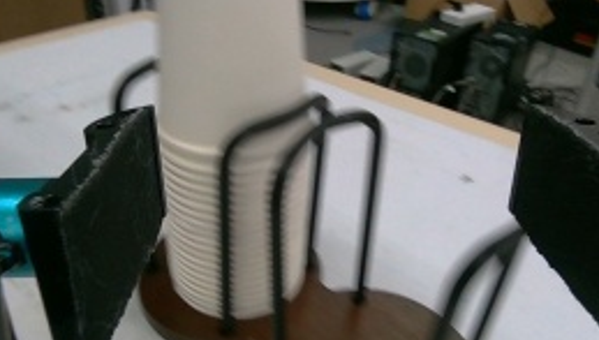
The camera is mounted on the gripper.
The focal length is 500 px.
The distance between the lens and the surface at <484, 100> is 177.5 centimetres.
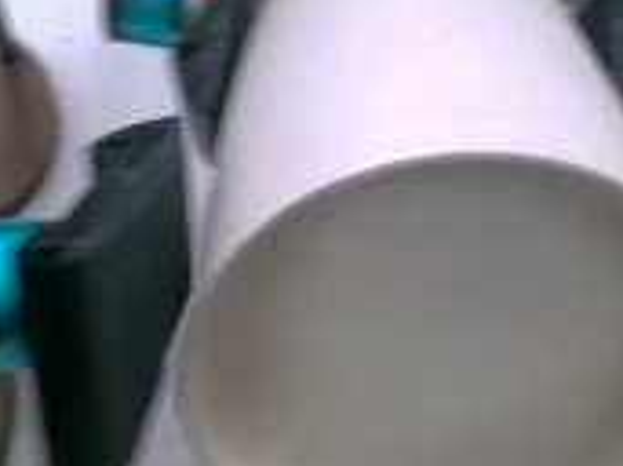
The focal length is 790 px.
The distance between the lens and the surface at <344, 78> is 7.9 centimetres.
